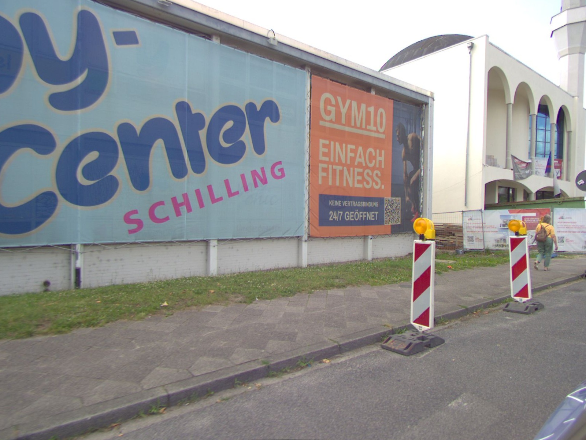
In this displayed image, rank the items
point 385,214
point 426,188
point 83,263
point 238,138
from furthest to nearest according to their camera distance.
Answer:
1. point 426,188
2. point 385,214
3. point 238,138
4. point 83,263

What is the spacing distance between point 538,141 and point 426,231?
52.0 feet

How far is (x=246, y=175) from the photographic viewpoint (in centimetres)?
1200

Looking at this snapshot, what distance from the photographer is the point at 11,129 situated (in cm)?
811

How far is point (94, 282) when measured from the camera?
31.5ft

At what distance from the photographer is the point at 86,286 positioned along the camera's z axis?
943 cm

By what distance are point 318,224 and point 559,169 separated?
97.0 ft

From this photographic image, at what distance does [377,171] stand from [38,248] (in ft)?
41.4

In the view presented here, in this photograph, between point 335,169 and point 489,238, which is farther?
point 489,238

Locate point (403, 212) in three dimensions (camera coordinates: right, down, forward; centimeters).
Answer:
(524, -34, 1734)

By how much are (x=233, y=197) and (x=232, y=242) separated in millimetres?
1487

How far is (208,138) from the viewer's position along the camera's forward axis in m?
11.1

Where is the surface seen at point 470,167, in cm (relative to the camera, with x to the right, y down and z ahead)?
(1073, -308, 2217)

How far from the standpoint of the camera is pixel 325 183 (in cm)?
1420

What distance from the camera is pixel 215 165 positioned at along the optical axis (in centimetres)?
1125

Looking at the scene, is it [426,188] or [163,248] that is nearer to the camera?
[163,248]

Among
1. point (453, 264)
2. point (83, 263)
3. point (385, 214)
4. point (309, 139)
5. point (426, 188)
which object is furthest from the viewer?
point (426, 188)

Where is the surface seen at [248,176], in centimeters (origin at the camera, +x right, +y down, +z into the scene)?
(-149, -139, 1207)

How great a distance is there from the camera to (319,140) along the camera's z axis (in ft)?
45.8

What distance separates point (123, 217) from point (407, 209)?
12.8 meters

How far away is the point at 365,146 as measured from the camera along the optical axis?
51.1 feet

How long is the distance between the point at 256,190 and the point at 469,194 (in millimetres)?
15530
